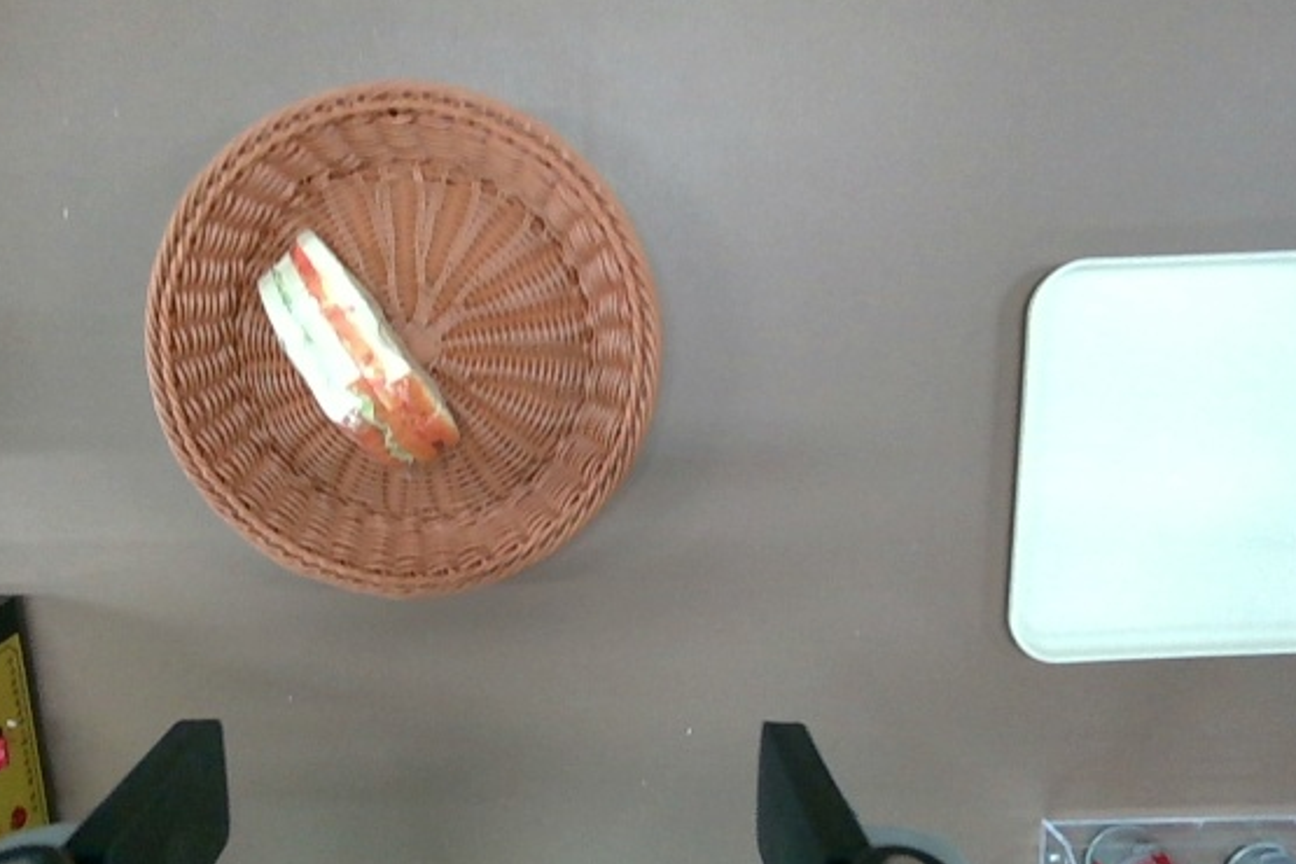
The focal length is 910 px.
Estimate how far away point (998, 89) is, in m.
0.545
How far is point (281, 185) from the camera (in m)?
0.531
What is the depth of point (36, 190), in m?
0.556
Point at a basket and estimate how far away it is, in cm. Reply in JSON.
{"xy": [491, 241], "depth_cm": 55.4}
